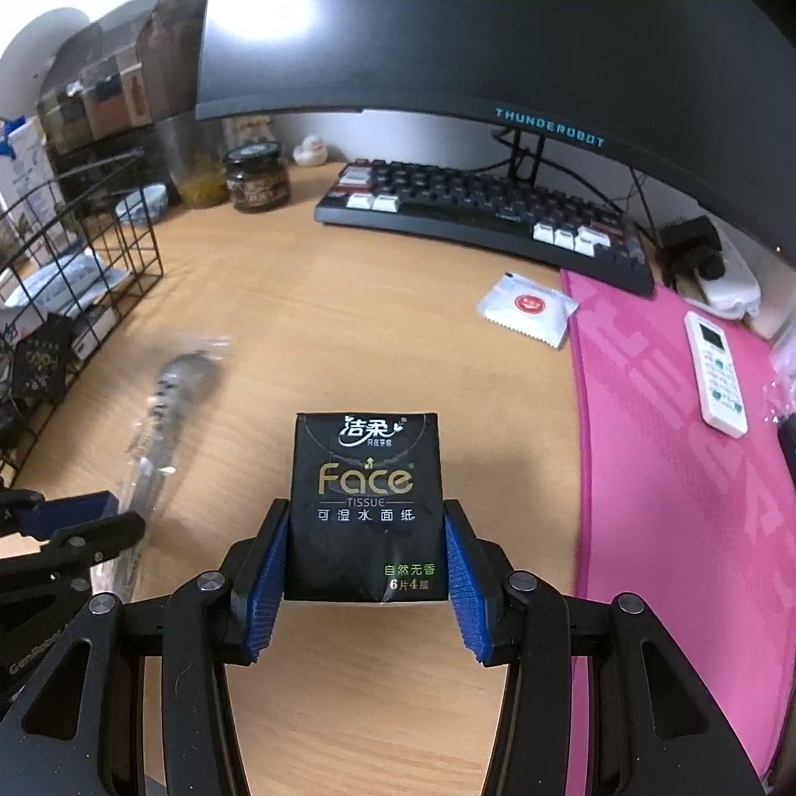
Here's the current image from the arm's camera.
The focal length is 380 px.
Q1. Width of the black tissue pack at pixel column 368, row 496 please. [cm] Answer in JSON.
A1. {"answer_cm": 4.6}

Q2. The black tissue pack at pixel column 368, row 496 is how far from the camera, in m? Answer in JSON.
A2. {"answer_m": 0.109}

